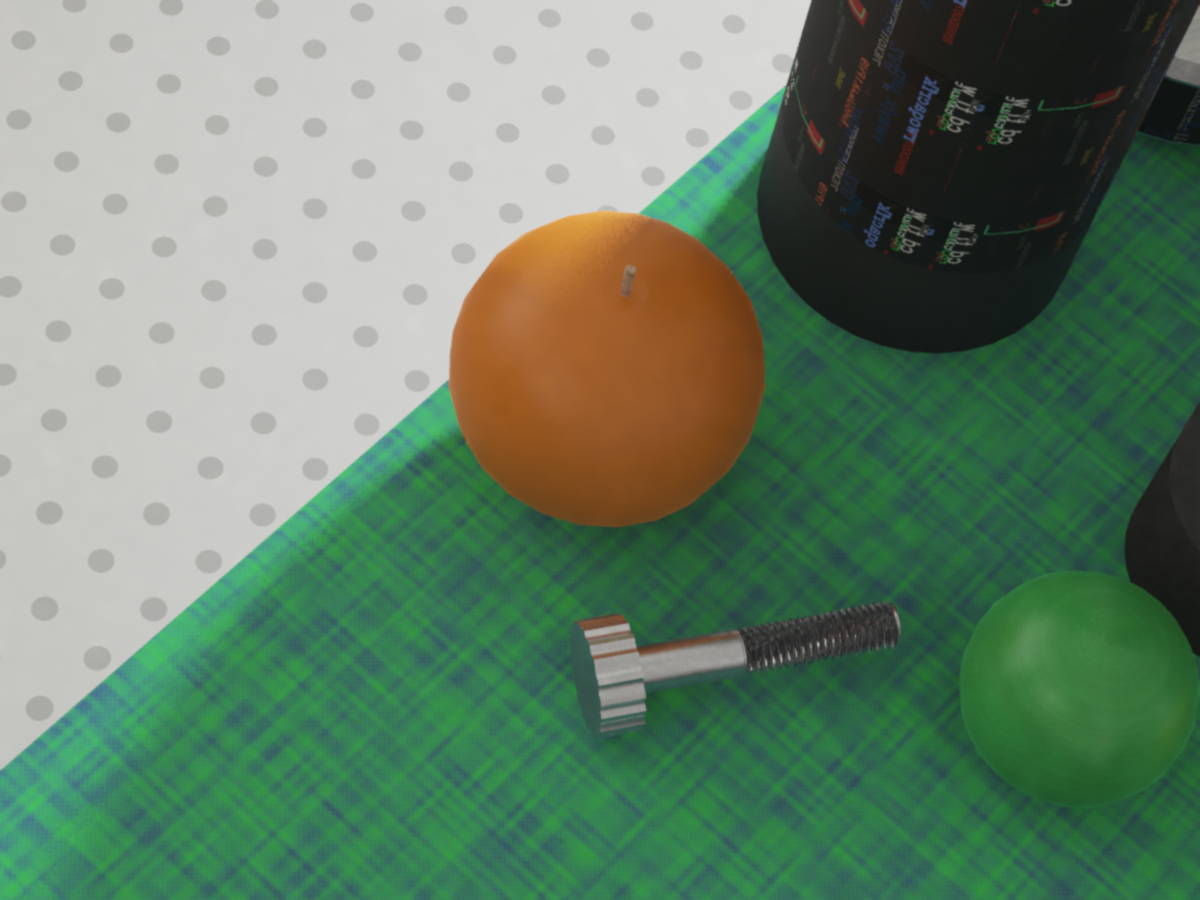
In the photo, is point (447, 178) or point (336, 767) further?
point (447, 178)

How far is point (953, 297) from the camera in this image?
0.72 meters

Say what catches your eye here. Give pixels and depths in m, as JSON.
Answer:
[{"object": "ball", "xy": [1079, 689], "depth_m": 0.642}]

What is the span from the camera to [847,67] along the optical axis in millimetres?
671

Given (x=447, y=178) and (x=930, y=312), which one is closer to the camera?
(x=930, y=312)

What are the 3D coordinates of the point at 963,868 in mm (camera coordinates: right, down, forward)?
(88, 101, 675)

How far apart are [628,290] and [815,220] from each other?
8.5 centimetres

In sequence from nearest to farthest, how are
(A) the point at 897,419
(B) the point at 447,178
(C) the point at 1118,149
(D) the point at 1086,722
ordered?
(D) the point at 1086,722, (C) the point at 1118,149, (A) the point at 897,419, (B) the point at 447,178

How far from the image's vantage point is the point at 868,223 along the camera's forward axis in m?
0.70

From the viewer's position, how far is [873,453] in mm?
728

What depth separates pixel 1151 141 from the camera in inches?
31.01

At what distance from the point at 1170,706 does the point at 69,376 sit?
123.2 cm

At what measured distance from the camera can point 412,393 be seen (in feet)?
5.92

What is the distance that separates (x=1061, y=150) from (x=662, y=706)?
0.17 metres

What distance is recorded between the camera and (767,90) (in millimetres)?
1955

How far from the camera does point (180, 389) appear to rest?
1.79 m

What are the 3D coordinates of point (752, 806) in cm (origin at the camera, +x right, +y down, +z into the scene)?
(3.7, 8.6, 67.7)

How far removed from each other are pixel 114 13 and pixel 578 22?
1.055 ft
